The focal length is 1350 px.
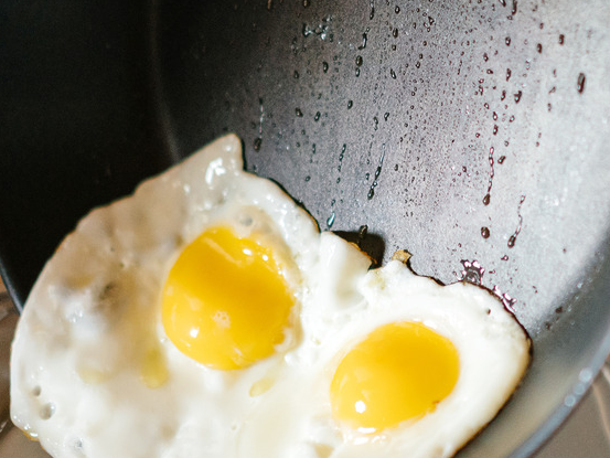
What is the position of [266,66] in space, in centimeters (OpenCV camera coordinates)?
(-2, -8, 65)

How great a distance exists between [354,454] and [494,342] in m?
0.07

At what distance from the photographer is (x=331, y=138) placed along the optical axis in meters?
0.63

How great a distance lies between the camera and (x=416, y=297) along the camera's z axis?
582 mm

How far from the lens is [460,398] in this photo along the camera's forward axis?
0.55m

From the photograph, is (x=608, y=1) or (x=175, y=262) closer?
(x=608, y=1)

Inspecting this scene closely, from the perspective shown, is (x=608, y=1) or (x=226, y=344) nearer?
(x=608, y=1)

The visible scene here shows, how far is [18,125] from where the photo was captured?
66cm

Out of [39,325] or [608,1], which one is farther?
[39,325]

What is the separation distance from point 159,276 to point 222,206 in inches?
1.7

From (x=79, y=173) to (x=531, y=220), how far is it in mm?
237

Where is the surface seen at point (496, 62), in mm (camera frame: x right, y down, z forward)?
(80, -69, 556)

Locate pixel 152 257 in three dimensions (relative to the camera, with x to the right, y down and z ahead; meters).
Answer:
(-0.07, 0.01, 0.65)

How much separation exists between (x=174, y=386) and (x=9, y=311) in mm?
115

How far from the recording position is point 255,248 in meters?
0.63

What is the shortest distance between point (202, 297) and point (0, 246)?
104 millimetres

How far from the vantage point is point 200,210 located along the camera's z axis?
657 millimetres

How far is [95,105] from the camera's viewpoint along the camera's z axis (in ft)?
2.23

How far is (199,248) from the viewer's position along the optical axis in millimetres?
634

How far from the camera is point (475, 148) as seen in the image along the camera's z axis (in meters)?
0.57

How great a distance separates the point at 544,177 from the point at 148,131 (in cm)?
23
